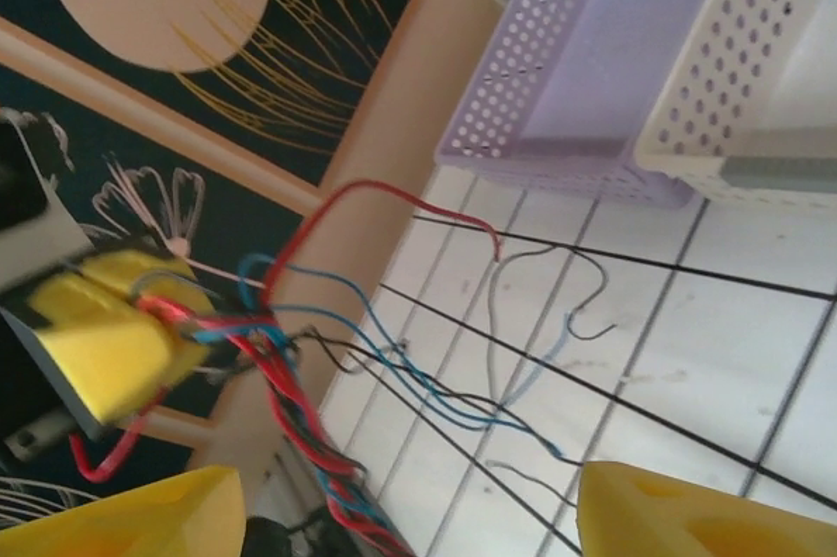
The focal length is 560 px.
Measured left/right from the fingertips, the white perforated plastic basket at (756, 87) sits 236 millimeters to the right.
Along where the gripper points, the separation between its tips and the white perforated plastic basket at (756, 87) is 320 millimeters.
